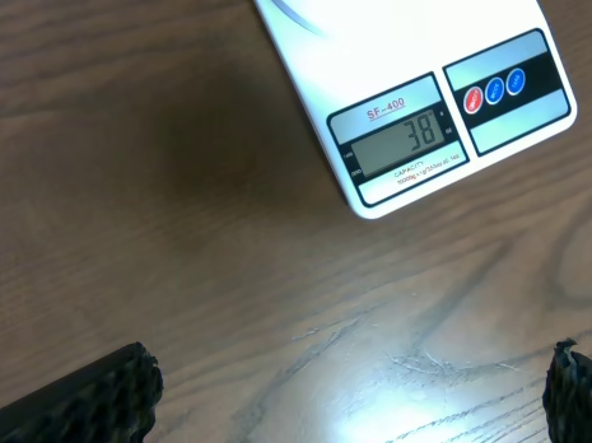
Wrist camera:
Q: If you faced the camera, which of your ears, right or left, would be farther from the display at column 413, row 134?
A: right
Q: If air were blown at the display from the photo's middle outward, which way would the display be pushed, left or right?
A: right
